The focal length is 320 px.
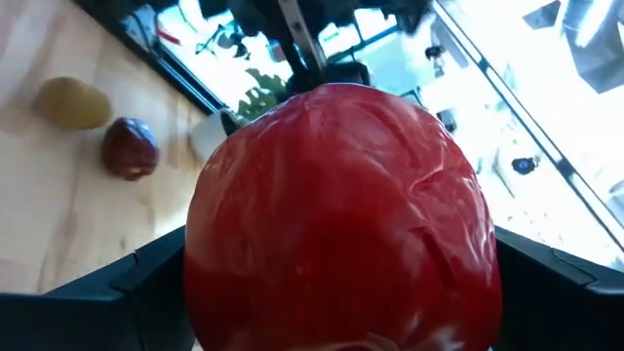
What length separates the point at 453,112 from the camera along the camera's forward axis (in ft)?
12.326

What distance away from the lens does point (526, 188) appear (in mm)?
3262

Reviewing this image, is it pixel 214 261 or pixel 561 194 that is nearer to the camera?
pixel 214 261

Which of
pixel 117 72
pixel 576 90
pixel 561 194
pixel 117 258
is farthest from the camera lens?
pixel 561 194

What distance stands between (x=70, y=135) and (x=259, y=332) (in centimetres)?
43.2

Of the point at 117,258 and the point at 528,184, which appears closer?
the point at 117,258

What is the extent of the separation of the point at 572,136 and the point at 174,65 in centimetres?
316.1

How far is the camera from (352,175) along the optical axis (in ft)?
0.207

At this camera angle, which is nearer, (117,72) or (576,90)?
(117,72)

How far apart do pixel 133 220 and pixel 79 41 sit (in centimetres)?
27.7

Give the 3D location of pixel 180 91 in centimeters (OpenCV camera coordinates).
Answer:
(-27.0, -17.4, 66.4)

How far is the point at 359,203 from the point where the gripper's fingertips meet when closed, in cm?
5.0

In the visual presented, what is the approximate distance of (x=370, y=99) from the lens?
78 mm

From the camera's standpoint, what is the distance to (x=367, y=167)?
64 millimetres

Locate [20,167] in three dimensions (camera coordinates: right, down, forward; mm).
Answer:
(-290, -7, 315)

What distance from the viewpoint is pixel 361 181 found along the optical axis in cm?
6.3

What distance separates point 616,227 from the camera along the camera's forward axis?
2437 mm

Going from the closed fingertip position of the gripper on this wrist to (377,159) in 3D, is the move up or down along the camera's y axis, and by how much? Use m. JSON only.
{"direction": "up", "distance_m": 0.022}

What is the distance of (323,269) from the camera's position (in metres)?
0.061

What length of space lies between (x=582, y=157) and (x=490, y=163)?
1.015 metres

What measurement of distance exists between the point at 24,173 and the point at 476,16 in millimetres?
3998

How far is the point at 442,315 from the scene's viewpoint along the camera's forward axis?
6.1 cm

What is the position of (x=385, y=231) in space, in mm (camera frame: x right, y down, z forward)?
(14, 11, 60)

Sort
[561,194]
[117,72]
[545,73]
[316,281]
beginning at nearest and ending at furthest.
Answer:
[316,281] < [117,72] < [545,73] < [561,194]

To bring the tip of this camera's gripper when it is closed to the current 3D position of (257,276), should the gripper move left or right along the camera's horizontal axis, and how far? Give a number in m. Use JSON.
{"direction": "left", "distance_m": 0.021}

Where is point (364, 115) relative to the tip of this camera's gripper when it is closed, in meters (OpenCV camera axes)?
(0.002, -0.032, -0.036)

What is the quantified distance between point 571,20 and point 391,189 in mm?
3192
